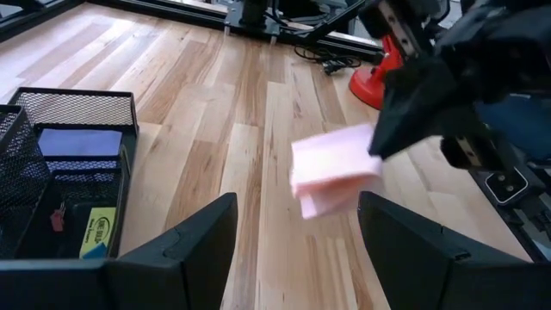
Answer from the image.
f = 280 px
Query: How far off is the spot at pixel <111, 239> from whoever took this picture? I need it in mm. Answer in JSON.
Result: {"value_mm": 222}
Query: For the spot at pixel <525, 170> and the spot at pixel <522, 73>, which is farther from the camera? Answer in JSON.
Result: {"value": "spot at pixel <525, 170>"}
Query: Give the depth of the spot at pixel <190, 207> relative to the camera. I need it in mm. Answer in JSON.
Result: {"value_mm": 275}
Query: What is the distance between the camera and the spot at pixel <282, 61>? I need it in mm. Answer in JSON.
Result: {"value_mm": 579}
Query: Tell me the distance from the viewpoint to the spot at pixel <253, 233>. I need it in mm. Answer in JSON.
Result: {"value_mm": 269}
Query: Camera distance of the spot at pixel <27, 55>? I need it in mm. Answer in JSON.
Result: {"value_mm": 409}
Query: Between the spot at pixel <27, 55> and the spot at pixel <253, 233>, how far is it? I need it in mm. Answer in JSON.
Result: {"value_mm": 437}
